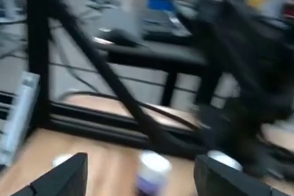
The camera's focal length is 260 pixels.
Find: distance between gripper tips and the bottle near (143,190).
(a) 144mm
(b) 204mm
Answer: b
